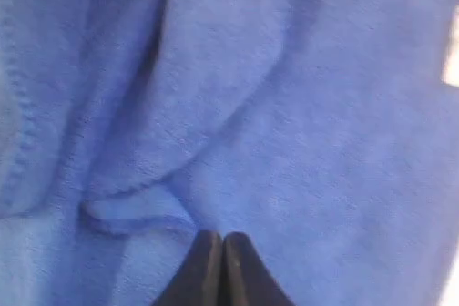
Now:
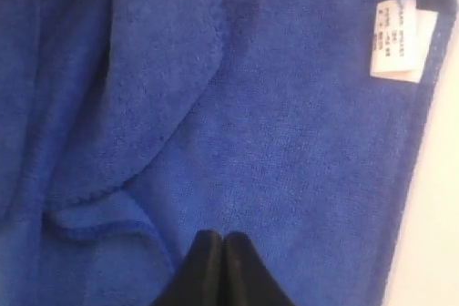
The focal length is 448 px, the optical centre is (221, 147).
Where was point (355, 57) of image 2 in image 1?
[427, 62]
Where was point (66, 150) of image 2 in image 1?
[108, 139]
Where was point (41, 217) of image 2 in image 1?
[78, 207]
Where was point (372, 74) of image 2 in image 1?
[444, 81]
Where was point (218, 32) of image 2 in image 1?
[280, 26]
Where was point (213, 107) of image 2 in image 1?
[265, 105]
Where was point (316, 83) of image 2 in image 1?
[381, 86]
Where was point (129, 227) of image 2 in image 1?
[168, 223]
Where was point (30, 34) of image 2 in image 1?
[77, 14]
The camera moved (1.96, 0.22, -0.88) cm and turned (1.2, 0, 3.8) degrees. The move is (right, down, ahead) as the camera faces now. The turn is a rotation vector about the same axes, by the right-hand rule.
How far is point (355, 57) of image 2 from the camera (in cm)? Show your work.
In image 1: (427, 62)
Lens distortion: small
Corrected for the turn = (427, 62) rotated by (-1.2, 0, -3.8) degrees = (420, 58)
Parallax in x = 420 - 355 = 65 px
Pixels from centre = 420 - 221 = 199 px
Depth = (focal length · move right - pixels from centre · move ahead) / parallax = (448 · 1.96 - 199 · (-0.88)) / 65 = (878.08 - (-175.12)) / 65 = 1053.2 / 65 = 16.2 cm
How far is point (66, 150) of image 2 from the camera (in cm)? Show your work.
In image 1: (108, 139)
Lens distortion: small
Corrected for the turn = (108, 139) rotated by (-1.2, 0, -3.8) degrees = (108, 156)
Parallax in x = 108 - 66 = 42 px
Pixels from centre = 108 - 221 = -113 px
Depth = (focal length · move right - pixels from centre · move ahead) / parallax = (448 · 1.96 - (-113) · (-0.88)) / 42 = (878.08 - 99.44) / 42 = 778.64 / 42 = 18.5 cm
